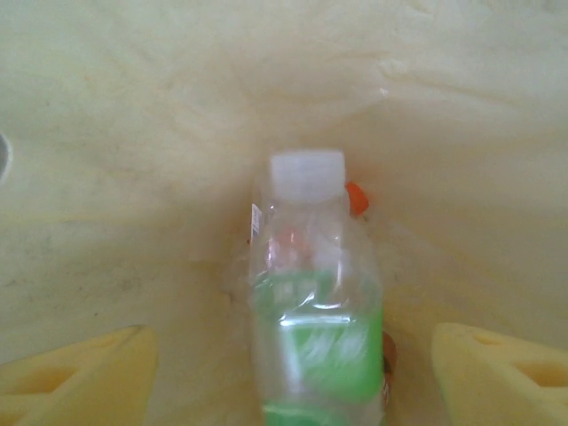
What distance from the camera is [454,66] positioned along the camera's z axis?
132 millimetres

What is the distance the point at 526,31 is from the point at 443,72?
33mm

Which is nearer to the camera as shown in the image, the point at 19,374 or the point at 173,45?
the point at 19,374

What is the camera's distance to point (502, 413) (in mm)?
63

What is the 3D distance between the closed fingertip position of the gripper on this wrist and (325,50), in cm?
11.3

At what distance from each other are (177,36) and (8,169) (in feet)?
0.253

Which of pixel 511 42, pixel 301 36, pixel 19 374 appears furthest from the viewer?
pixel 301 36

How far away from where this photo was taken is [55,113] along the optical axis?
12.3 cm

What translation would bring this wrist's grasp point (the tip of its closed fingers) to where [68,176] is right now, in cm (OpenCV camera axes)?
(-9.1, -5.0, 4.7)

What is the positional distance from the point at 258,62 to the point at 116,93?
0.191ft

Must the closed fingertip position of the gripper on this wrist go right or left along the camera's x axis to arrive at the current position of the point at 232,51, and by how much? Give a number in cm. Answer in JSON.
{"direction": "left", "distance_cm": 2.4}

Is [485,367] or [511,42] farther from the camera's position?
[511,42]

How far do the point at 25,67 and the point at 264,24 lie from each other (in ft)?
0.265

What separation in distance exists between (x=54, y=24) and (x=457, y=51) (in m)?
0.135

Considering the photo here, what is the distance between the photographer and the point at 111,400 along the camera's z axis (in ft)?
0.224

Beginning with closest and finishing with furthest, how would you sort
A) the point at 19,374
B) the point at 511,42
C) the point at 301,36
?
1. the point at 19,374
2. the point at 511,42
3. the point at 301,36

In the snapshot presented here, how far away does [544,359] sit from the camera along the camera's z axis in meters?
0.070

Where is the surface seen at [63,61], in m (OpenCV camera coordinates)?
(-0.074, -0.051, 0.114)

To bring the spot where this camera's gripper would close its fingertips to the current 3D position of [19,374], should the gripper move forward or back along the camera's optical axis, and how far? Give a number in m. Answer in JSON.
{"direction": "back", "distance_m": 0.028}

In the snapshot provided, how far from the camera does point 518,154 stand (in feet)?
0.455

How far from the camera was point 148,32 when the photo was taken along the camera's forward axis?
12.1 centimetres

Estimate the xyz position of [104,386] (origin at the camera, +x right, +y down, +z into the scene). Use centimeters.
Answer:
(-3.5, 3.3, 6.6)

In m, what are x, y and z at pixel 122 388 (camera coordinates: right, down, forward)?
(-0.035, 0.037, 0.073)

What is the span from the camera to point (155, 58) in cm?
13.1

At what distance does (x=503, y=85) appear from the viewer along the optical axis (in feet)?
0.412

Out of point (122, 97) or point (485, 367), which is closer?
point (485, 367)
